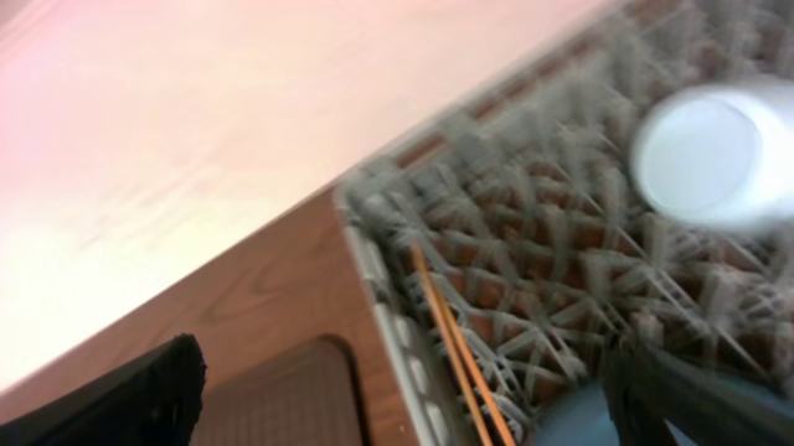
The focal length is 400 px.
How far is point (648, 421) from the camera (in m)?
0.07
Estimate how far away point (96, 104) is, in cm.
43.1
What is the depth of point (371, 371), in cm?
41.6
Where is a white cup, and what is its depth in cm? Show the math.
Position in the image: (712, 150)
Opposite edges: (712, 86), (712, 228)
Apparent size = 228 - 86 = 142 px
True size ≈ 9.8 cm
Distance = focal length · true size / apparent size = 400 · 9.8 / 142 = 27.6 cm
